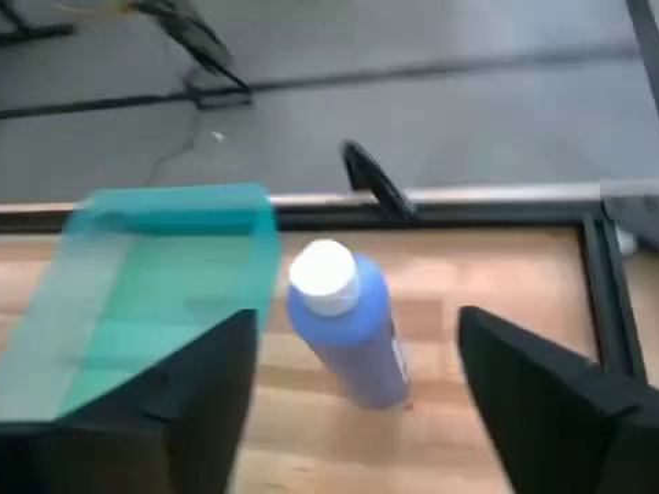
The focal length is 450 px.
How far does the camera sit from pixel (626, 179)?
It's about 1.27 m away.

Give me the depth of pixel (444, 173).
Its depth is about 1.44 m.

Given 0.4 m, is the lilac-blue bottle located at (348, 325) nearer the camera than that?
Yes.

